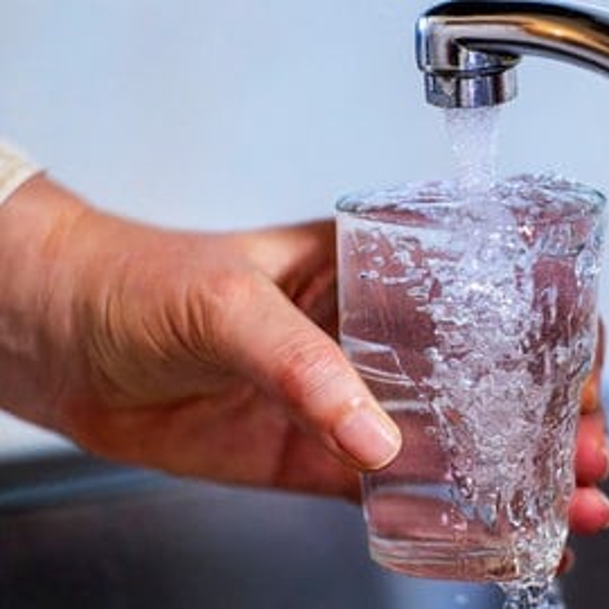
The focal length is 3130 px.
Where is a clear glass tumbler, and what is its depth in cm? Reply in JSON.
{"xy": [472, 366], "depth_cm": 83.9}
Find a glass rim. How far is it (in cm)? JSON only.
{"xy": [468, 197], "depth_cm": 85.2}
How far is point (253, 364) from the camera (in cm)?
88.5
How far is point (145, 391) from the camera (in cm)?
101.2
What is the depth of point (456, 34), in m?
0.81
